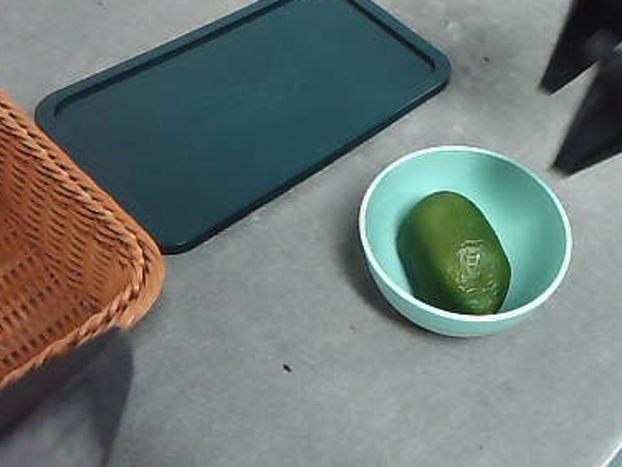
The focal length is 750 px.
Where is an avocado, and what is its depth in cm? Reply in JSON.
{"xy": [457, 265], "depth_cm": 41.9}
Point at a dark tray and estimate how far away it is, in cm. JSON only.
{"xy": [207, 125], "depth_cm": 51.9}
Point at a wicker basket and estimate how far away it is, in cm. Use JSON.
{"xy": [42, 265], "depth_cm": 42.7}
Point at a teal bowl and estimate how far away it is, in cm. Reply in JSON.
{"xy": [523, 211], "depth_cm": 46.0}
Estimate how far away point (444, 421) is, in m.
0.403
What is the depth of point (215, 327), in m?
0.425
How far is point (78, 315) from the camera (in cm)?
41.1
